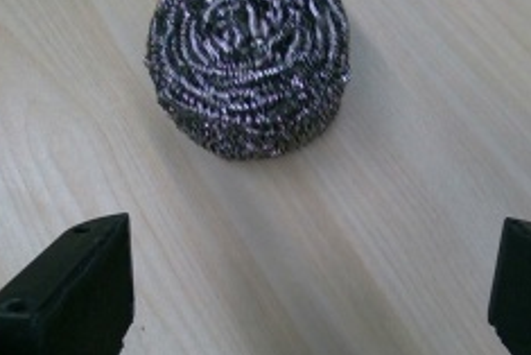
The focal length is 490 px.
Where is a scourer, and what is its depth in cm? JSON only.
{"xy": [251, 41], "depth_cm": 12.6}
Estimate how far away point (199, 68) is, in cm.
12.8
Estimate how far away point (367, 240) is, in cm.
15.2
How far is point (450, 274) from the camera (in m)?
0.148
